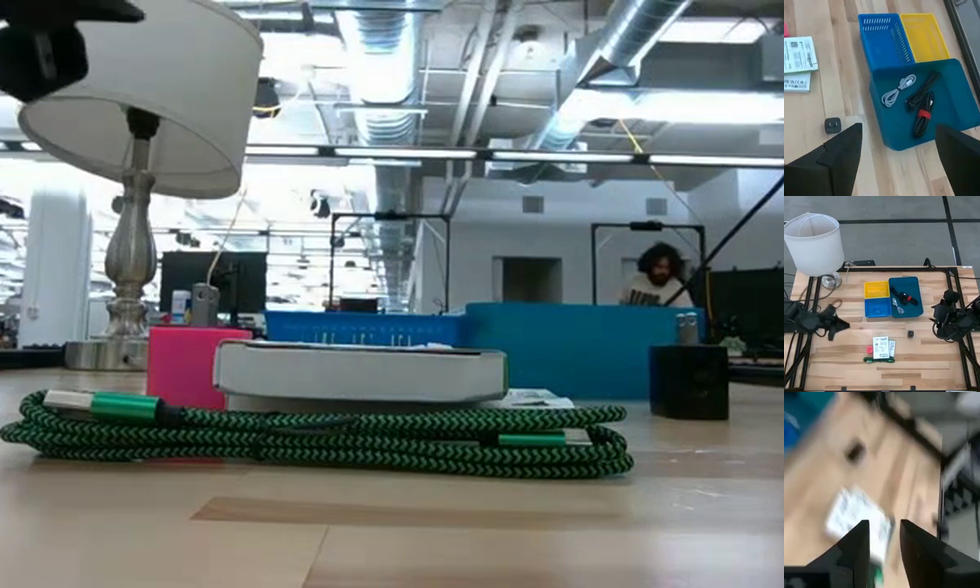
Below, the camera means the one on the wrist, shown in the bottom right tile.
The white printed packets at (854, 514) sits 13.8 in from the camera.
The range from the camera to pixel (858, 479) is 17.8 in.
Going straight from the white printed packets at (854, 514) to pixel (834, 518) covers 1.6 in.
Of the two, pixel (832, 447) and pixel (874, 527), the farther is pixel (832, 447).
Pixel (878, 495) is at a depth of 18.2 in.
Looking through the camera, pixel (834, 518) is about 12.7 in away.
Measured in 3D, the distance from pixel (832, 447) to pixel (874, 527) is 8.4 in.
